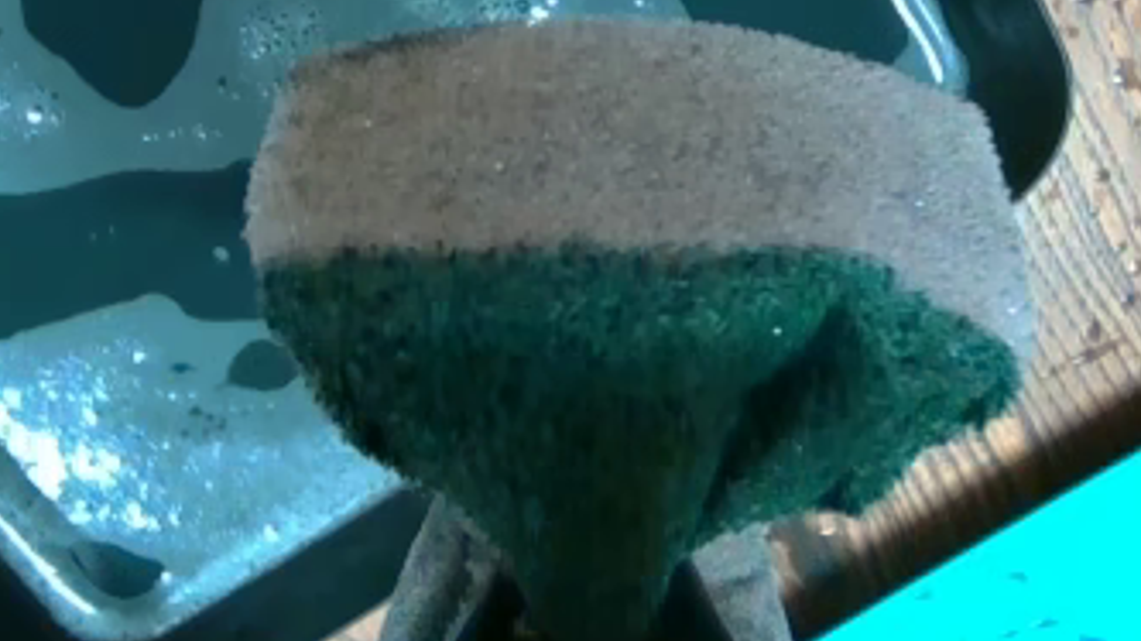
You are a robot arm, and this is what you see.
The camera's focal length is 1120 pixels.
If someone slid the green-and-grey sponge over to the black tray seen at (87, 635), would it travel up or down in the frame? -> down
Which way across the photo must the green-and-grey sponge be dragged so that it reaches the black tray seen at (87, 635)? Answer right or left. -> left
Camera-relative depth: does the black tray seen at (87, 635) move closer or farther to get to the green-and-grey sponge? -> closer
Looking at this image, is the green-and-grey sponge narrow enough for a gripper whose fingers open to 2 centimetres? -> no
